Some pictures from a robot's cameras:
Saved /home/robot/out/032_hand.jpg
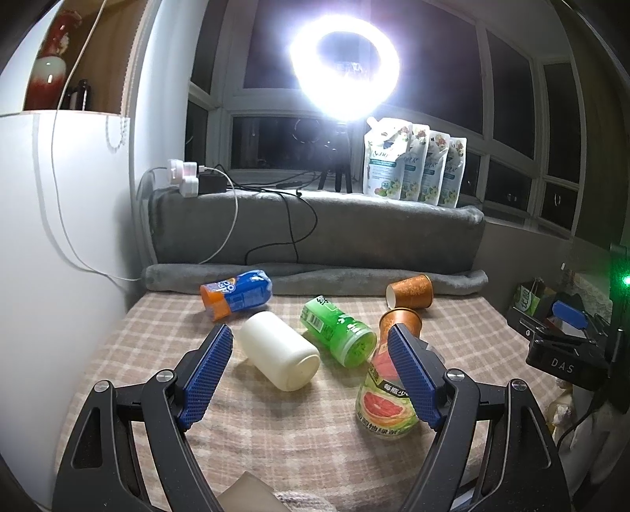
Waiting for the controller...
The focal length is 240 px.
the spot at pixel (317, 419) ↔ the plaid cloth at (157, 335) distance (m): 0.289
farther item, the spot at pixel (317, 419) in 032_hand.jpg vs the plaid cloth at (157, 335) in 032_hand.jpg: plaid cloth at (157, 335) in 032_hand.jpg
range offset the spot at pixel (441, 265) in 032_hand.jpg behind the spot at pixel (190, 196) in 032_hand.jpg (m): 0.115
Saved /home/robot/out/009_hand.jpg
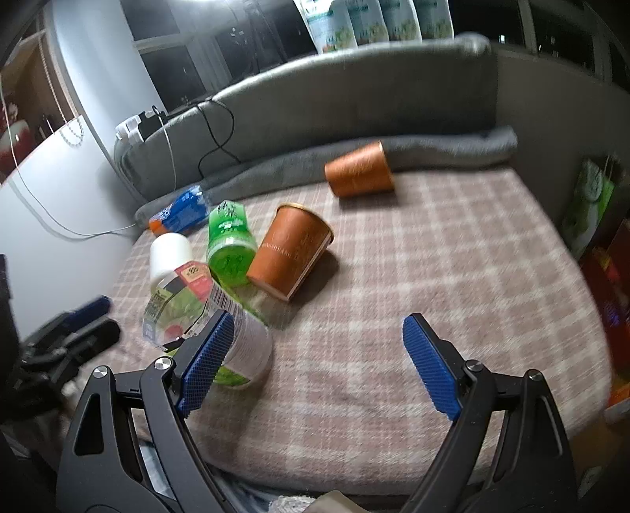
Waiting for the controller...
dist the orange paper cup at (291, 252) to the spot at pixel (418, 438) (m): 0.197
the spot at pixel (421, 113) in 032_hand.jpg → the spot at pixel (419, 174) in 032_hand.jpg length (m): 0.828
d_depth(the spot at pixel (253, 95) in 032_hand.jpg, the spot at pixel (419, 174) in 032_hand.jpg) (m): 0.386
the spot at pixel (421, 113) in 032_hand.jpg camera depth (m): 1.066
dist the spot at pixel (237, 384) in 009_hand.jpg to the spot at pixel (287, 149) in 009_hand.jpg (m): 0.372
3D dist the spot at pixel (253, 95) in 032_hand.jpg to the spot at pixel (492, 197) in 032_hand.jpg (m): 1.620
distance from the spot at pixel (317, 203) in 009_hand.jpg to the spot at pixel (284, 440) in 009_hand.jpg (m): 0.305
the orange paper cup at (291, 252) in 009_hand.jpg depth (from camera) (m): 0.230
